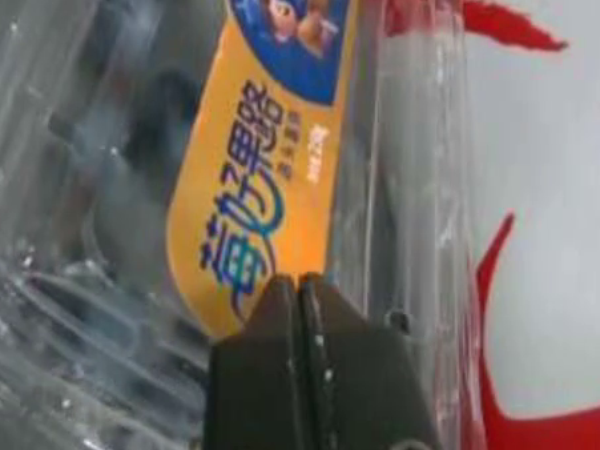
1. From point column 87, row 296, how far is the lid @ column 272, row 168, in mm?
Roughly 54 mm.
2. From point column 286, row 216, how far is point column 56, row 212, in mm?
Roughly 56 mm.
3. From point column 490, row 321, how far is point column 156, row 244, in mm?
Roughly 132 mm.
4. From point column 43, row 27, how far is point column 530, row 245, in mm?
Roughly 162 mm.
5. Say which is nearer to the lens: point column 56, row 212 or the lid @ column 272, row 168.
Closer: point column 56, row 212
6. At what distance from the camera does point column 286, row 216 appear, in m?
0.167 m from the camera.
